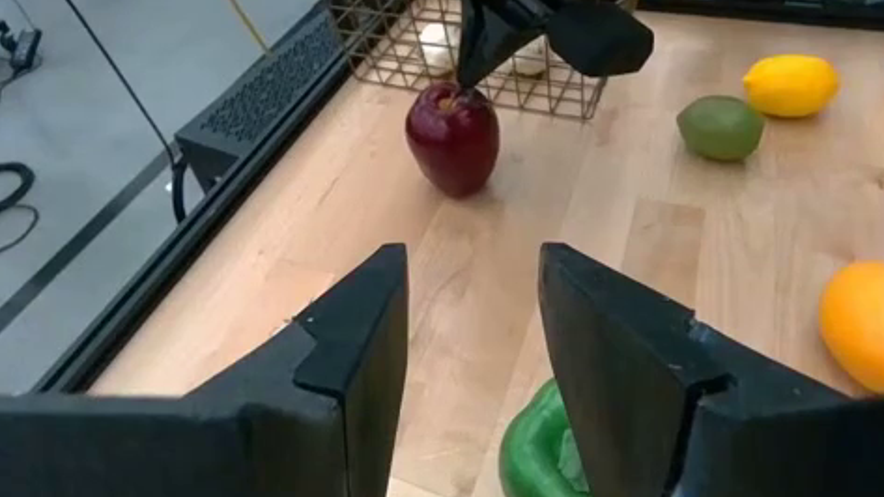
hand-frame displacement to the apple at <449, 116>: 1.0 cm to the right, 5.5 cm down, 33.7 cm forward
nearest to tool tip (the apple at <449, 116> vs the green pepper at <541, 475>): green pepper
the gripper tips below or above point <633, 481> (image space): above
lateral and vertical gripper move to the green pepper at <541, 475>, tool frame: 4.0 cm to the right, 14.9 cm down
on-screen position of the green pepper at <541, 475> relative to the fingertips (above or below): below
